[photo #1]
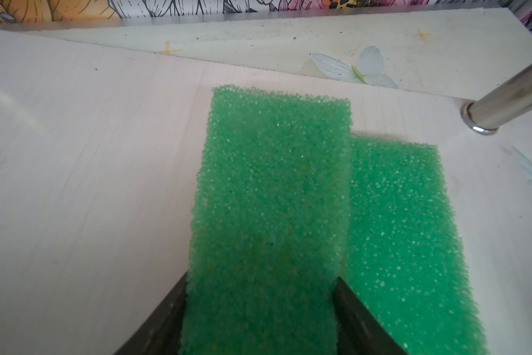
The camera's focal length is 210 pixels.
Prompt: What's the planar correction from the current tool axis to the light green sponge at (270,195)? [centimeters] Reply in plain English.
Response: Approximately 0.5 cm right and 3.8 cm up.

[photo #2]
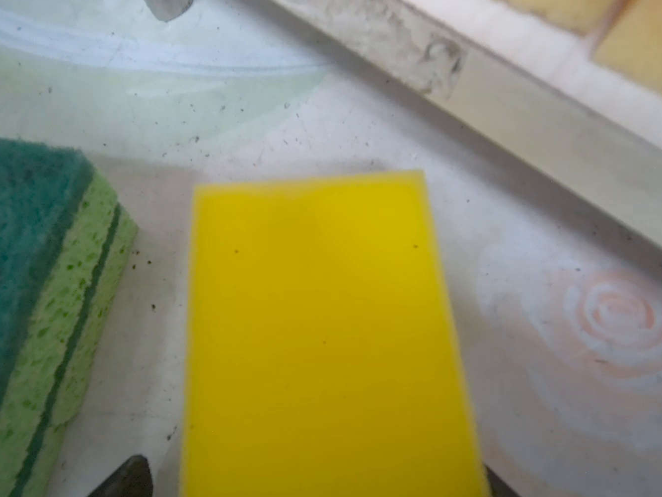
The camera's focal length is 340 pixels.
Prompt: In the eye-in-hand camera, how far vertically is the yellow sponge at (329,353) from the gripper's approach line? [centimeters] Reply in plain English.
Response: Moving 3.6 cm up aligns it.

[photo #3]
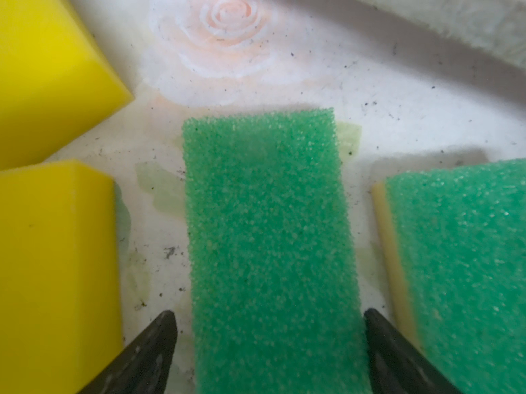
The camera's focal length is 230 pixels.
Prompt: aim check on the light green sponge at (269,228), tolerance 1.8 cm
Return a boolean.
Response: False

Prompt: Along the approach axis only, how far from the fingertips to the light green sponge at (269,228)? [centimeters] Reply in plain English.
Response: 1.4 cm.

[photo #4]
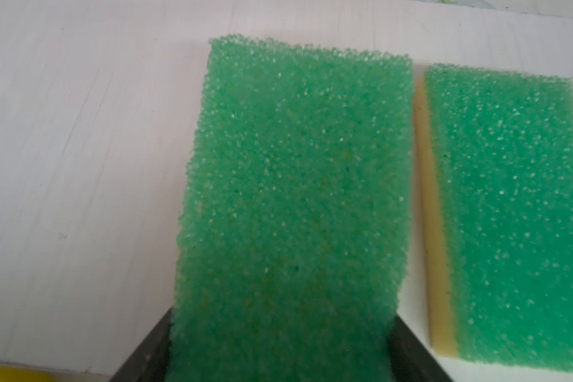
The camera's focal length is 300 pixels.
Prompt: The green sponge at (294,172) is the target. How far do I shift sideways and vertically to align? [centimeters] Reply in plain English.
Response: 0.5 cm right and 4.2 cm up, roughly.

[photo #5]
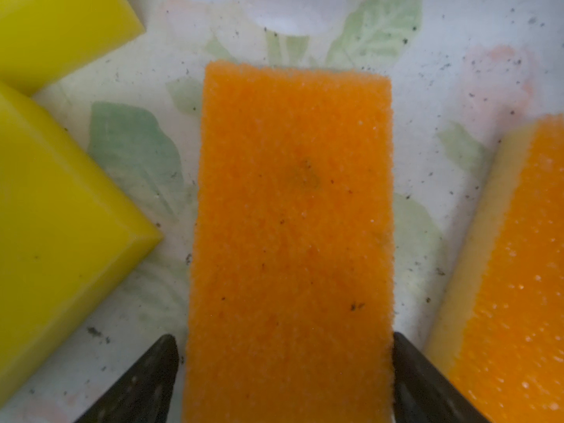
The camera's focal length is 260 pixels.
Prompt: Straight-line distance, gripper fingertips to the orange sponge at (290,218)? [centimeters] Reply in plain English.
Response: About 4.6 cm from the orange sponge at (290,218).

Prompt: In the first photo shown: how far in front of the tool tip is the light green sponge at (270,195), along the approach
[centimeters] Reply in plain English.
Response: 1.1 cm ahead.

